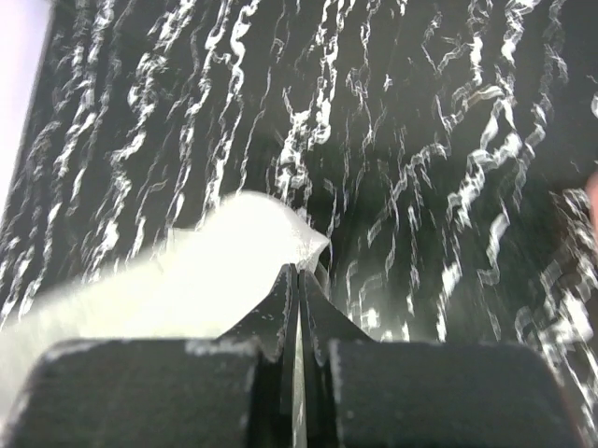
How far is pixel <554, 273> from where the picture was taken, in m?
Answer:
about 0.381m
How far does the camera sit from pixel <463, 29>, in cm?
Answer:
about 42.3cm
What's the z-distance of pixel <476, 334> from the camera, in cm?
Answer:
about 39.9cm
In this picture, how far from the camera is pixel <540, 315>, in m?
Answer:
about 0.382m
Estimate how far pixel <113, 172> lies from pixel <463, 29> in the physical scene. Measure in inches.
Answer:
about 20.5in
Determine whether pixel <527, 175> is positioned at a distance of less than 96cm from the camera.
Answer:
yes
